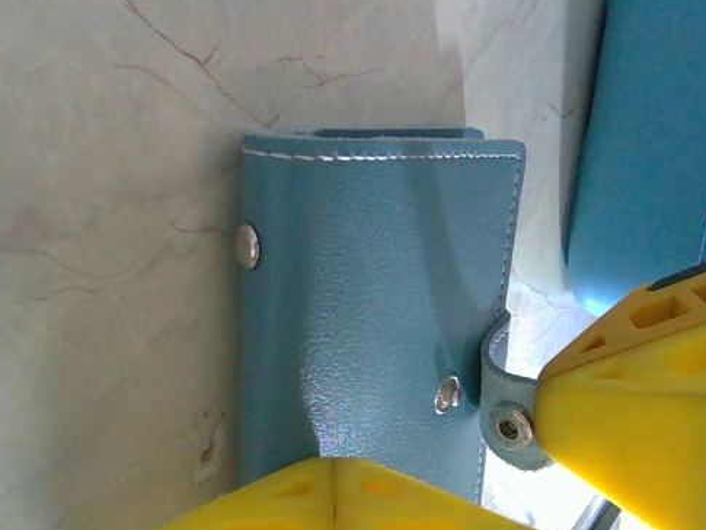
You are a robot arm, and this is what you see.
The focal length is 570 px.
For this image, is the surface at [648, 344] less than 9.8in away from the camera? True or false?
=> true
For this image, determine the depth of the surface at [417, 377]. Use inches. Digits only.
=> 4.3
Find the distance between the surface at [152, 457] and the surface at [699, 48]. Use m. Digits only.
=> 0.183
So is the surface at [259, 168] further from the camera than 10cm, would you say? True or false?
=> false
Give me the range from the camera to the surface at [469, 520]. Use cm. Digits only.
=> 6.9
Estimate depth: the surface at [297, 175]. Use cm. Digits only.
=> 7.6
